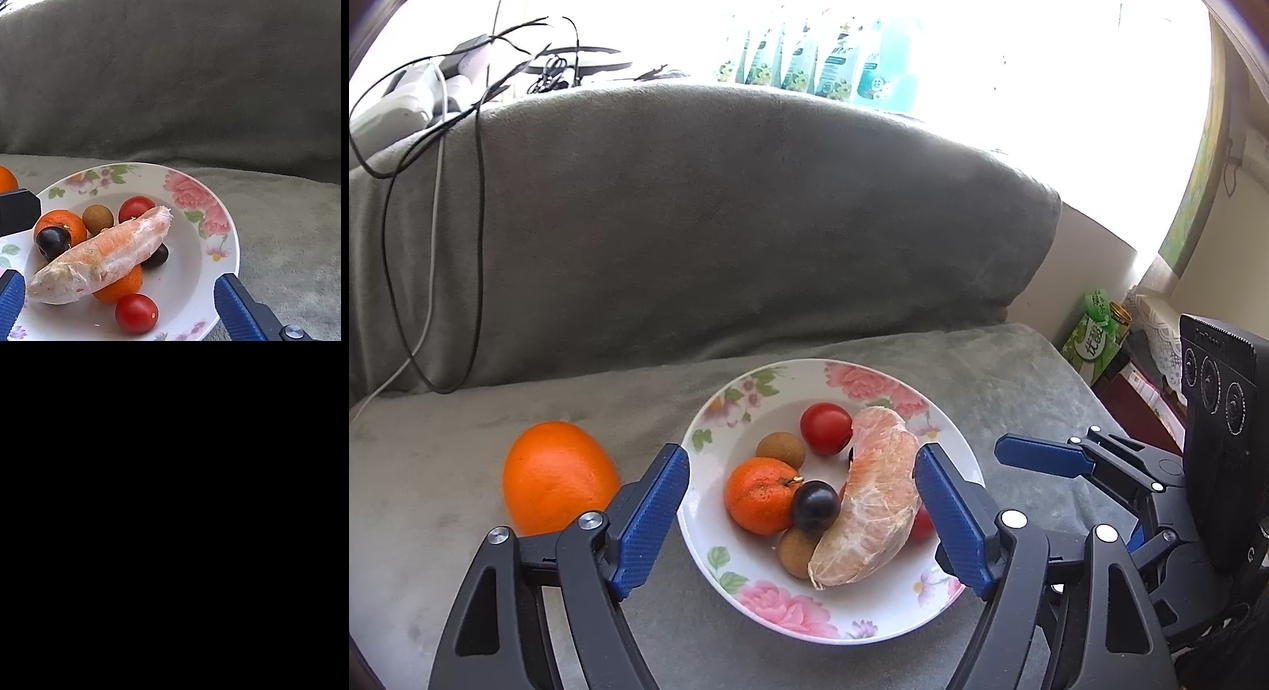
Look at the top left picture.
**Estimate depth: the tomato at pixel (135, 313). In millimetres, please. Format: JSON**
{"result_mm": 136}

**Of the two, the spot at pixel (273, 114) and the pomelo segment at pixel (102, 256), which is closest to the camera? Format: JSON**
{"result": "pomelo segment at pixel (102, 256)"}

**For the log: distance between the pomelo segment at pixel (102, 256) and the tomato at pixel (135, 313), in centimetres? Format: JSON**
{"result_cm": 4.0}

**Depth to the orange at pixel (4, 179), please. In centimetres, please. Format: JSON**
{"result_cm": 22.3}

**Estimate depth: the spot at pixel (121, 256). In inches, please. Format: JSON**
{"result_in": 5.4}

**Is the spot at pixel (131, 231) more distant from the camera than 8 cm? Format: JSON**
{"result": true}

